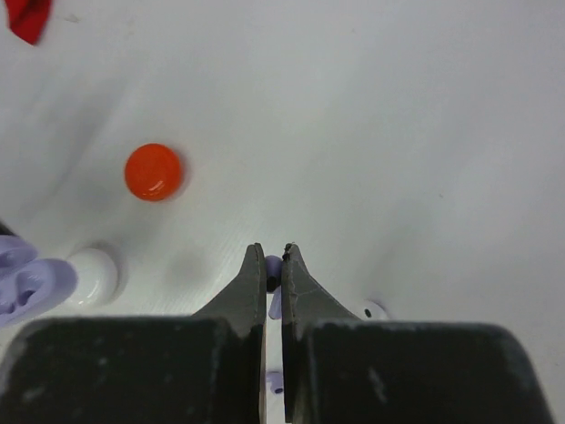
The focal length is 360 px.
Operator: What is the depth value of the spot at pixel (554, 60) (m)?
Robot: 0.277 metres
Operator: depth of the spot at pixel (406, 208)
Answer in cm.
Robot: 27.4 centimetres
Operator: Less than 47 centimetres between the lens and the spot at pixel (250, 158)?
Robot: yes
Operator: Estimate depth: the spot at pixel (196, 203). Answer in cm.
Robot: 30.0 centimetres
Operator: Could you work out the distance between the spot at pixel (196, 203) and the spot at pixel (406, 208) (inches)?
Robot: 6.7 inches
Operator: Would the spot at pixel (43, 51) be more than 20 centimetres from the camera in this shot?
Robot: yes
